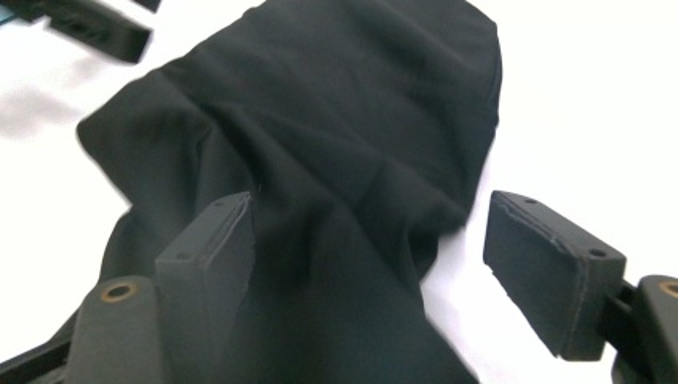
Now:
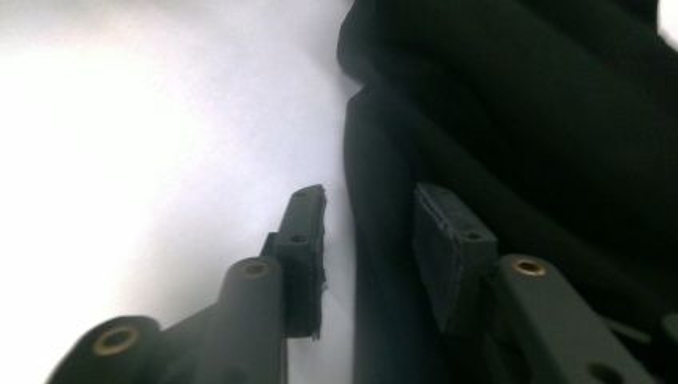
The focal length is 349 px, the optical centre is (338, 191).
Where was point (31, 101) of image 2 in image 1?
out of view
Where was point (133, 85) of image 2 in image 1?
out of view
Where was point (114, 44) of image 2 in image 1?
out of view
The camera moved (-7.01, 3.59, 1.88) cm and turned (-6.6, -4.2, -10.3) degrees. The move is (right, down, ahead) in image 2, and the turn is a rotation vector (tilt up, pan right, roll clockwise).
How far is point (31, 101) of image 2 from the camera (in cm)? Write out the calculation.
Match in image 1: out of view, so can't triangulate
Depth by eye: about 14.4 cm
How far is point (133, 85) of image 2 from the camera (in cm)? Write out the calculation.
Match in image 1: out of view, so can't triangulate
Depth by eye: about 14.8 cm
